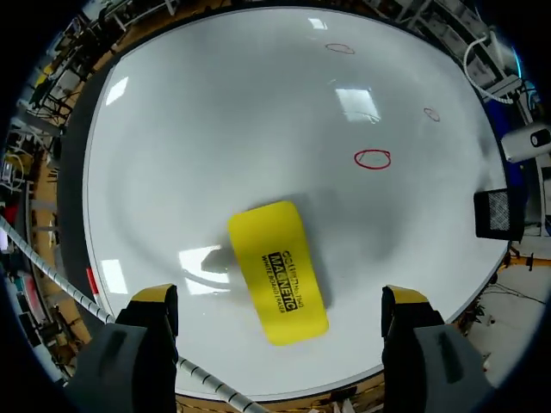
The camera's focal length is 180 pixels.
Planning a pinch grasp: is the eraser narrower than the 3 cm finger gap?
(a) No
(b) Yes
(a) No

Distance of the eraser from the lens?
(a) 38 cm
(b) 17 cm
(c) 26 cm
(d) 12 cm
(d) 12 cm

